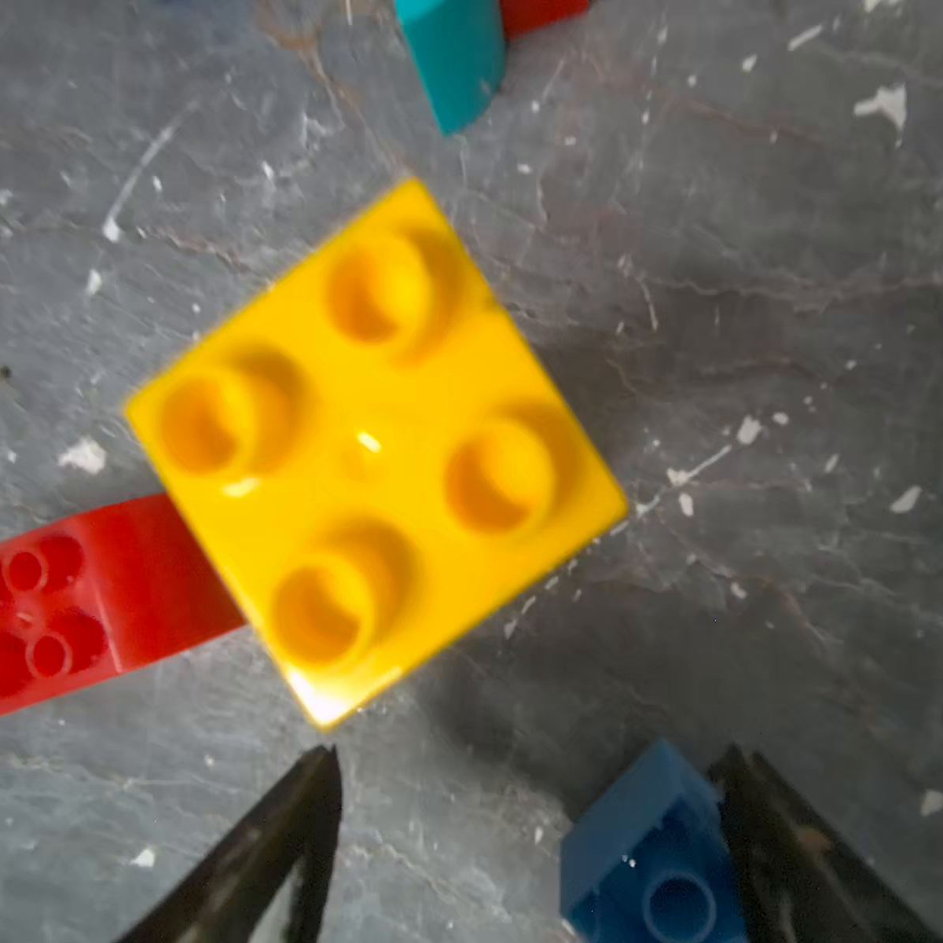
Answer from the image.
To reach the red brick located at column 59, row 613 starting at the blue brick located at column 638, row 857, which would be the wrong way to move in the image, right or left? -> right
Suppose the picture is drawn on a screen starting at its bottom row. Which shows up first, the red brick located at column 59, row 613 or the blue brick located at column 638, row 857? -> the blue brick
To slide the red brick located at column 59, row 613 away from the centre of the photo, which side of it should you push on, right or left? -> right
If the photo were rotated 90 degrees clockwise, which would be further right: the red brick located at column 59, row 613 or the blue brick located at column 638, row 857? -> the red brick
